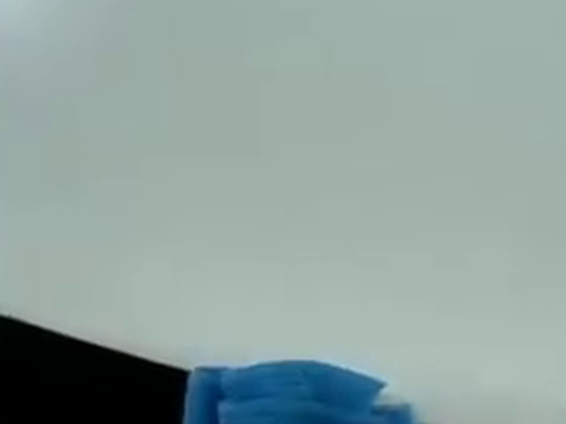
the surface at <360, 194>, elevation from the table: 0.0 centimeters
